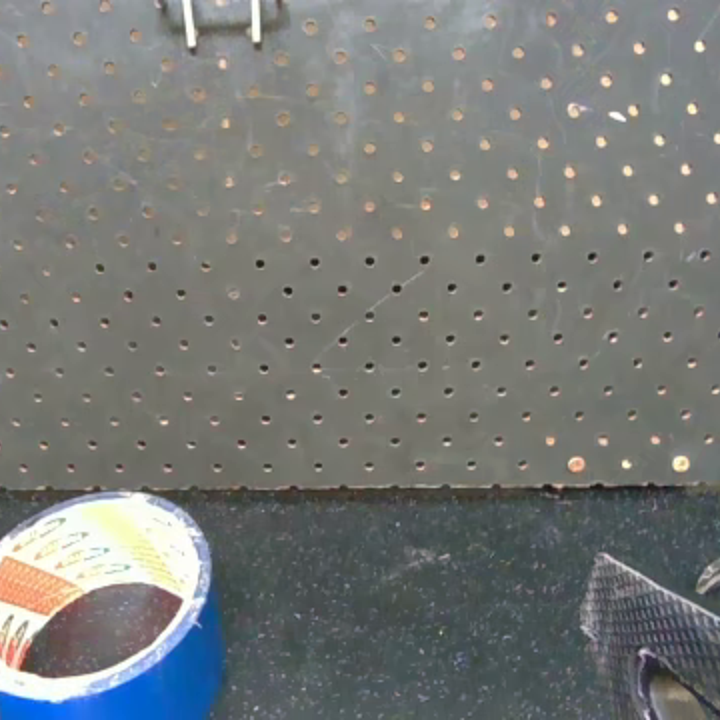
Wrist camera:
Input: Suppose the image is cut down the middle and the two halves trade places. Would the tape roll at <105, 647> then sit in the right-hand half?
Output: yes
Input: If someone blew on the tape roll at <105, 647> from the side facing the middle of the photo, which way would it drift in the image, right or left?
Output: left
